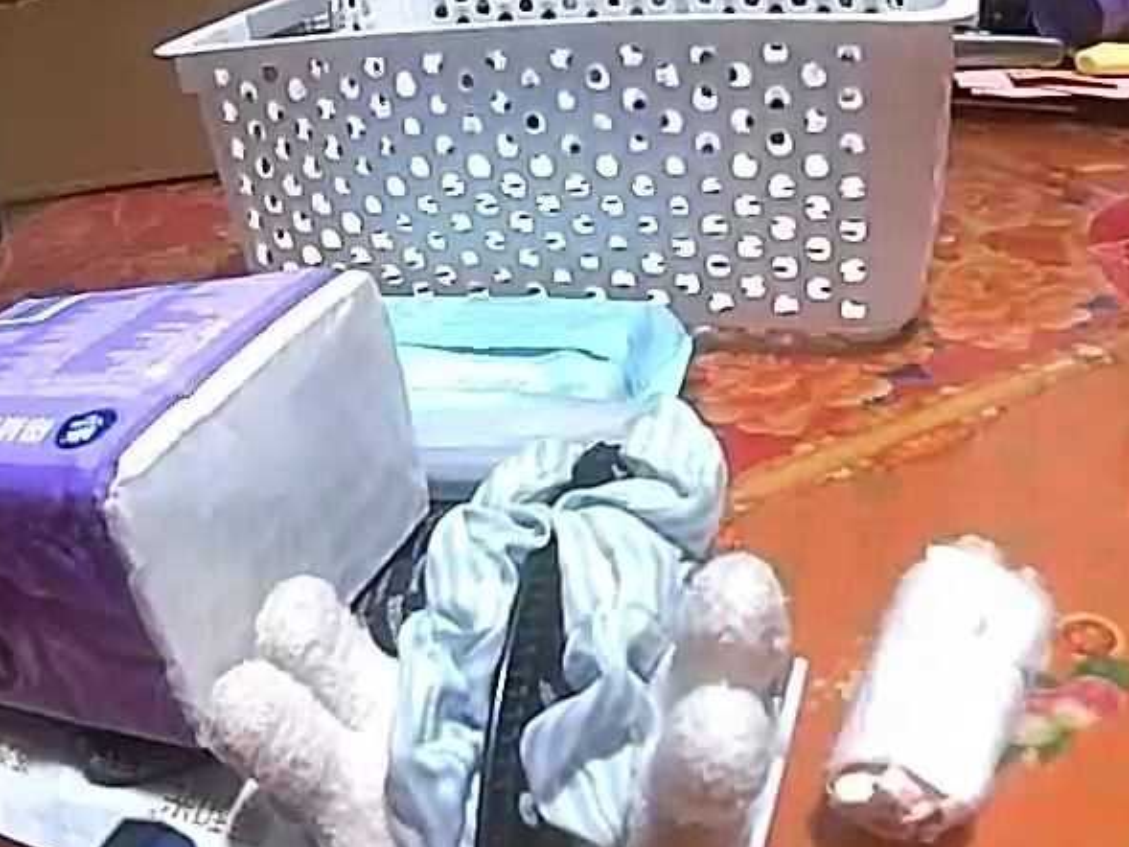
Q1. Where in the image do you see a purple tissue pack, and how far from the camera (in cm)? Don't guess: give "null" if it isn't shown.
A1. <87, 493>, 18.4 cm

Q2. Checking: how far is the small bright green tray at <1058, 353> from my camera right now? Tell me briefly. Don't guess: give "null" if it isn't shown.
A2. null

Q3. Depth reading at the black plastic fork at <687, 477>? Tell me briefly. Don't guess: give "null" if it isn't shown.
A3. null

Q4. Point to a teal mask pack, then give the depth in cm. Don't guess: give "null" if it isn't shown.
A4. <541, 365>, 34.7 cm

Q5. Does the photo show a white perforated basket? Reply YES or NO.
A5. YES

